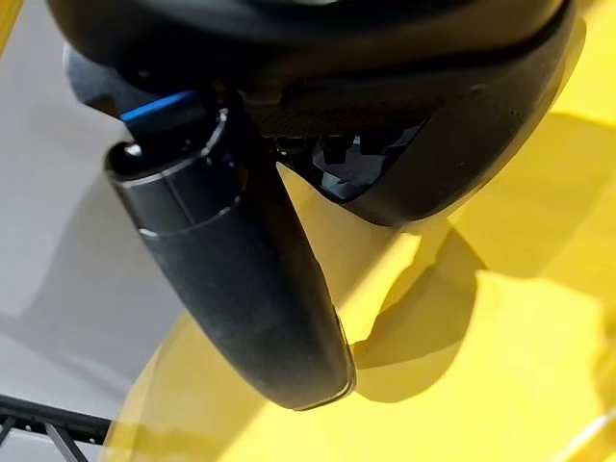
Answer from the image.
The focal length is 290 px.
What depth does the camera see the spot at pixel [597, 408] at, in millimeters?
approx. 72 mm
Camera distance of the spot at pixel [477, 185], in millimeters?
approx. 117 mm
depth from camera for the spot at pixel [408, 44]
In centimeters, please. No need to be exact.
approx. 5 cm
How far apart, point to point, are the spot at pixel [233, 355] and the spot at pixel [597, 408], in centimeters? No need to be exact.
approx. 9 cm
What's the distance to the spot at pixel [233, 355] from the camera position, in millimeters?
approx. 72 mm
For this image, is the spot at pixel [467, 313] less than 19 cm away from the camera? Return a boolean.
true
